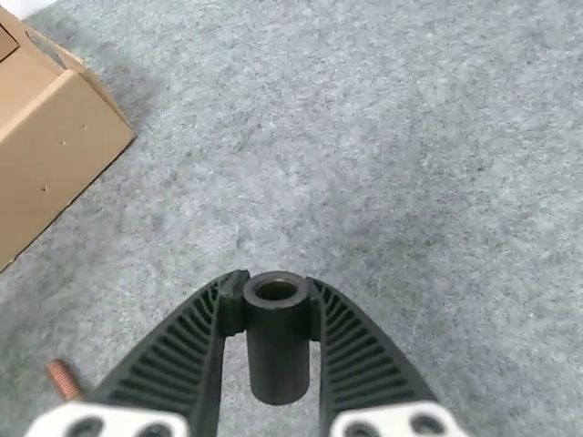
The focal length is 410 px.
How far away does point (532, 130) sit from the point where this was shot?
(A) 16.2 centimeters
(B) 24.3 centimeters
B
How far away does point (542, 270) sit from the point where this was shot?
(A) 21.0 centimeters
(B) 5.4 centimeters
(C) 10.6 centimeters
A
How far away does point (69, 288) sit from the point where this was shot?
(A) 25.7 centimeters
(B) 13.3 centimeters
A
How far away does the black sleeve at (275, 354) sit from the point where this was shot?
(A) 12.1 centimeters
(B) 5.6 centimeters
A
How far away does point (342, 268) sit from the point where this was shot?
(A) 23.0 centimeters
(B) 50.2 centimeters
A
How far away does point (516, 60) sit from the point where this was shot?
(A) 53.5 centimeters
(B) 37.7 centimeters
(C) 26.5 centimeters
C
